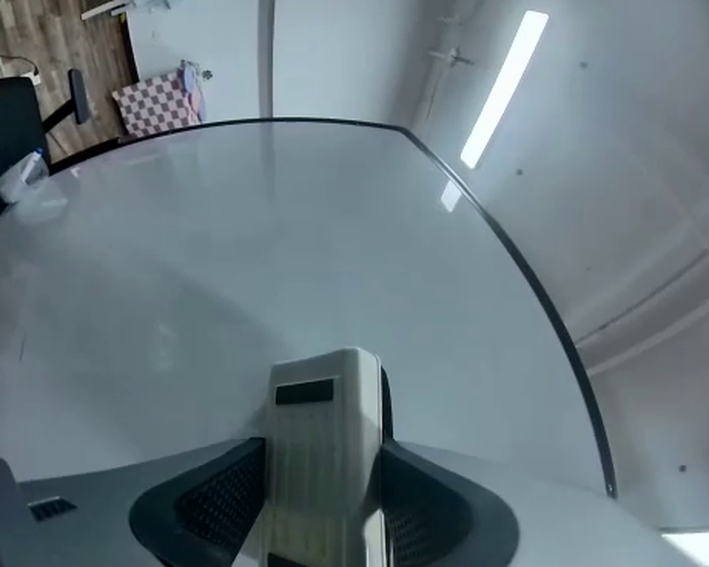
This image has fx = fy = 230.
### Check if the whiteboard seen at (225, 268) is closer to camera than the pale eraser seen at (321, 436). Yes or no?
no

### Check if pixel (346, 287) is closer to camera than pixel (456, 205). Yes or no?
yes

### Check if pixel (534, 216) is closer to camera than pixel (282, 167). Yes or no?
no

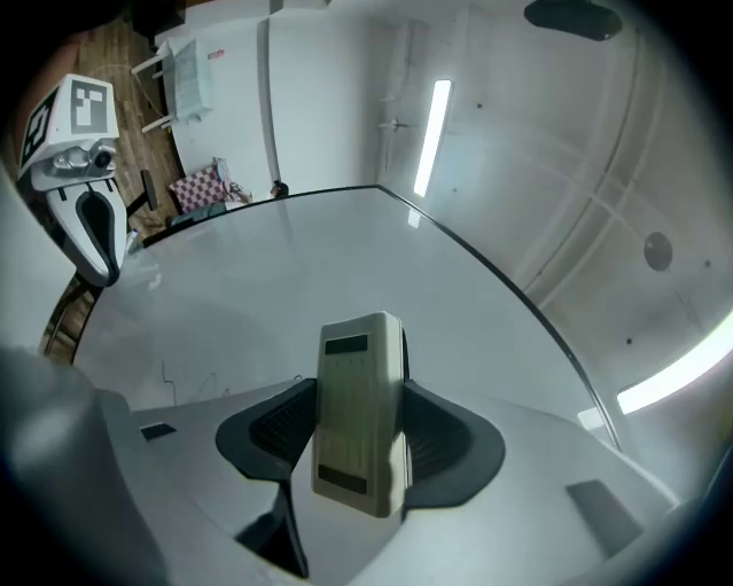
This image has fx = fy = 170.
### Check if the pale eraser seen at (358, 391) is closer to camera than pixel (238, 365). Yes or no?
yes

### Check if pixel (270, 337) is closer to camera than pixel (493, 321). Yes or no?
yes

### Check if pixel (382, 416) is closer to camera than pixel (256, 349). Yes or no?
yes

